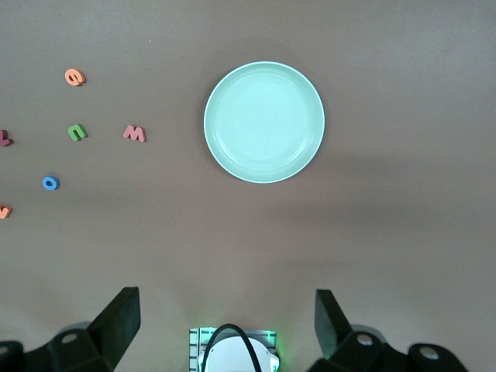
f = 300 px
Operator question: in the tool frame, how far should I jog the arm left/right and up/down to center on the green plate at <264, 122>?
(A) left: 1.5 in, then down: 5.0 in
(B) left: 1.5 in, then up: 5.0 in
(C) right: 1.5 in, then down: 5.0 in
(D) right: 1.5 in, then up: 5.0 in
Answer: (D) right: 1.5 in, then up: 5.0 in
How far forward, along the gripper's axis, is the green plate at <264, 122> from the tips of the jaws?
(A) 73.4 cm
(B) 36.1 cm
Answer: (B) 36.1 cm
